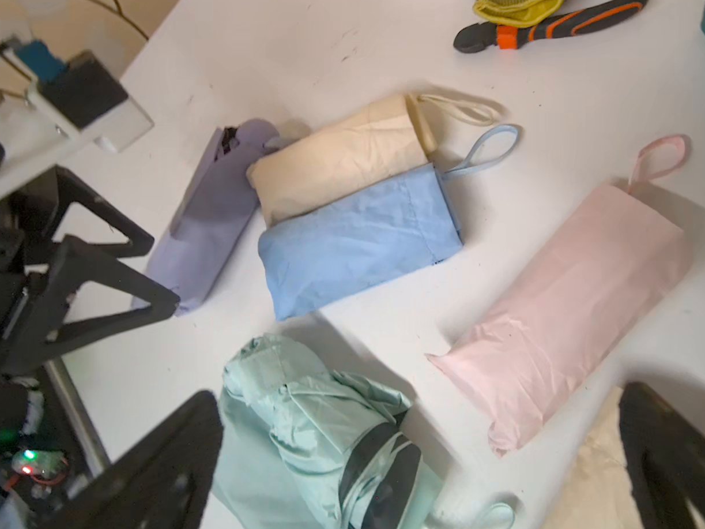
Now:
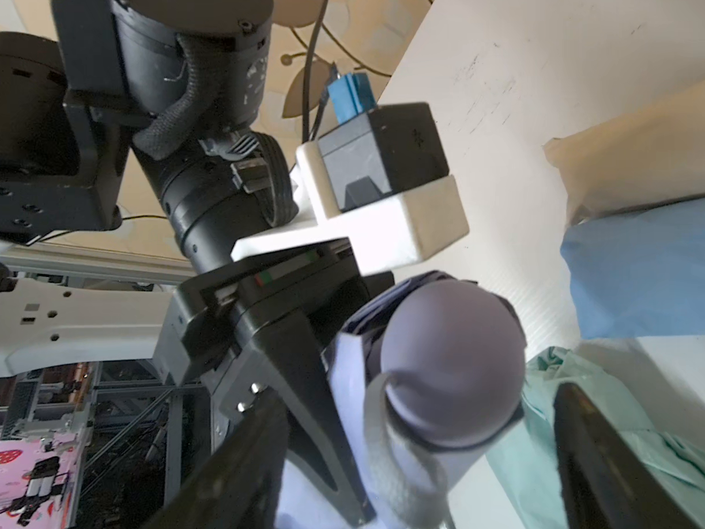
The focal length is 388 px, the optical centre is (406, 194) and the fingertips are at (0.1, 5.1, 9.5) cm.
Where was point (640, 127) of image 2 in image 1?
[306, 149]
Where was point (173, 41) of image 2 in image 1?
out of view
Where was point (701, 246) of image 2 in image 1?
[344, 225]
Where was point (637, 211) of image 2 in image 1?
[310, 211]
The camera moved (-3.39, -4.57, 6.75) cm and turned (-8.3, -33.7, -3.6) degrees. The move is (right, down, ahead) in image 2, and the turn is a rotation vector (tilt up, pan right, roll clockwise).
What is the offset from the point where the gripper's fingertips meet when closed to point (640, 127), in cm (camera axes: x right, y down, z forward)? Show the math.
Same point in image 1: (306, 149)
Lens distortion: small
Corrected for the turn = (306, 149) rotated by (8.3, 33.7, 3.6) degrees = (548, 88)
Disparity in x = 548 - 640 = -92 px
Pixels from centre = 548 - 406 = 142 px
Depth = (focal length * move right - pixels from centre * move ahead) / disparity = (388 * (-3.39) - 142 * 6.75) / (-92) = (-1315.32 - 958.5) / (-92) = -2273.82 / (-92) = 24.7 cm
Right of the camera: about 14.8 cm
Down from the camera: about -3.9 cm
Offset = (right, down, depth) - fingertips = (14.8, -3.9, 24.7) - (0.1, 5.1, 9.5) = (14.7, -9.0, 15.2) cm
Between the fingers? no
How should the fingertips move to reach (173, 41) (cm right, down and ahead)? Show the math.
Same point in image 1: out of view, so can't triangulate
Depth by eye: about 16.3 cm
Right of the camera: about -9.8 cm
Down from the camera: about -6.0 cm
Offset = (right, down, depth) - fingertips = (-9.8, -6.0, 16.3) - (0.1, 5.1, 9.5) = (-9.9, -11.1, 6.8) cm
Between the fingers? no
